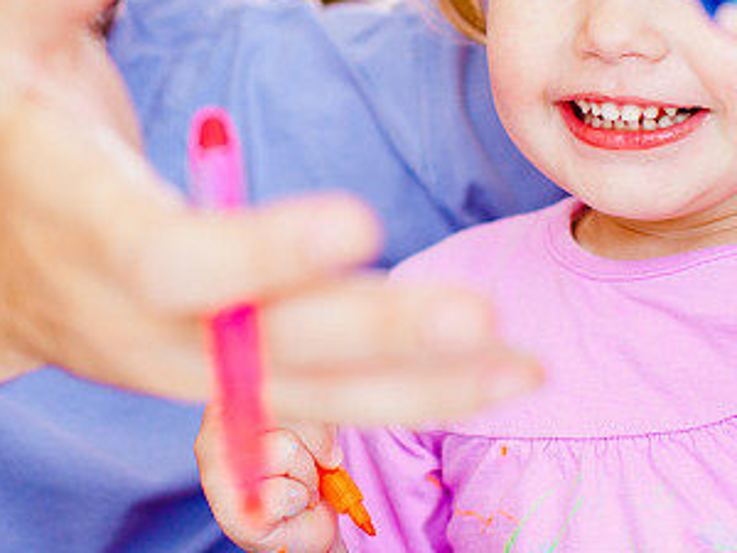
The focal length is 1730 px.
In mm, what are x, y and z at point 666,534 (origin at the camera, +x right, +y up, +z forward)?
(158, -136, 927)

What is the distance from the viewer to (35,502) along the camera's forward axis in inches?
46.1

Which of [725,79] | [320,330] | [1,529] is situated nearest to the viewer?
[320,330]

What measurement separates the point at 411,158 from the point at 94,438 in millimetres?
296

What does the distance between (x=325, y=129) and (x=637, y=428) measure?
0.40 metres

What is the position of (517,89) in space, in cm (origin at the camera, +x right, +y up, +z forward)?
(8, 10, 97)

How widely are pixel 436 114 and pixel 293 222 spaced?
29.3 inches

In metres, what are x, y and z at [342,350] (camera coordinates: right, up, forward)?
(-0.01, -0.02, 0.51)

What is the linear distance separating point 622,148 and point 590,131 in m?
0.02

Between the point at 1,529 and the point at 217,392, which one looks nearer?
the point at 217,392

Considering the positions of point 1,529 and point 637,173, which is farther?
point 1,529

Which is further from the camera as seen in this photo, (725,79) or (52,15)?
(725,79)

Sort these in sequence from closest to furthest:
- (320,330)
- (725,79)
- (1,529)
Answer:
(320,330) → (725,79) → (1,529)

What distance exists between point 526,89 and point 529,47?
0.02 m

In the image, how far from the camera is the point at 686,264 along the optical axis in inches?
38.2

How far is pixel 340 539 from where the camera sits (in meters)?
0.96

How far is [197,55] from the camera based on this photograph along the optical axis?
4.23ft

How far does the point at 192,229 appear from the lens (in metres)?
0.50

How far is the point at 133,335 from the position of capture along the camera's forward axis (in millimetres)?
557

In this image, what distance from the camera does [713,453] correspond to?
937mm

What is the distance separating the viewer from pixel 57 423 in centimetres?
116

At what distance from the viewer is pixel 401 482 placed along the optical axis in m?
1.01

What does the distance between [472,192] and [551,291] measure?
8.7 inches
